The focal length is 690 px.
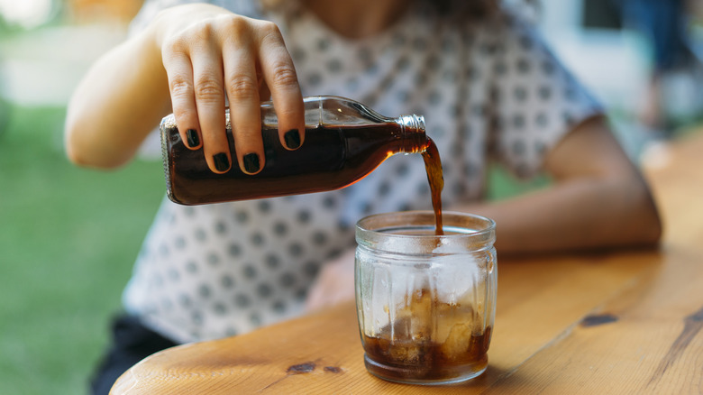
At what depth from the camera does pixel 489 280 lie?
25.4 inches

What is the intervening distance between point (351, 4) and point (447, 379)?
2.78 ft

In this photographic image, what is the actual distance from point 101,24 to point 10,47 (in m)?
1.39

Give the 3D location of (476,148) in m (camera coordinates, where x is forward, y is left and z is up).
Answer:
(1.33, -0.24, 0.09)

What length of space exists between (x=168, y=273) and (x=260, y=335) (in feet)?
1.75

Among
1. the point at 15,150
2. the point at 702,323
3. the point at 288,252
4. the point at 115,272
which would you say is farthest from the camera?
the point at 15,150

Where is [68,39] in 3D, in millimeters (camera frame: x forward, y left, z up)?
(9148, 3760, 2098)

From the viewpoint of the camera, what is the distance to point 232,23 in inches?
24.0

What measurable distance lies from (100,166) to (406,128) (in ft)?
1.58

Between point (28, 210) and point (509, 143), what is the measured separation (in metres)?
2.86

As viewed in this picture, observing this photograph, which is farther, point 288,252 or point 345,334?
point 288,252

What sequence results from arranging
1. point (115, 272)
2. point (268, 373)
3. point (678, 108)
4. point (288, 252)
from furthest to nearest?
1. point (678, 108)
2. point (115, 272)
3. point (288, 252)
4. point (268, 373)

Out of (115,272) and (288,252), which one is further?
(115,272)

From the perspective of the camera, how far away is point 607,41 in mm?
6984

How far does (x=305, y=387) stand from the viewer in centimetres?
61

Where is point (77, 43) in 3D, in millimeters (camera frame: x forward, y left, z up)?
(8836, 3516, 1969)

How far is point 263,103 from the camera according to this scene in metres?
0.61

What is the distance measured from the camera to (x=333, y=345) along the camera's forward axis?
71cm

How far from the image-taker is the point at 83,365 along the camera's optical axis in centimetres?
213

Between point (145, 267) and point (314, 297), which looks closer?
point (314, 297)

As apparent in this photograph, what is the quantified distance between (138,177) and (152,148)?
60cm

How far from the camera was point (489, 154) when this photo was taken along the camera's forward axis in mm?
1411
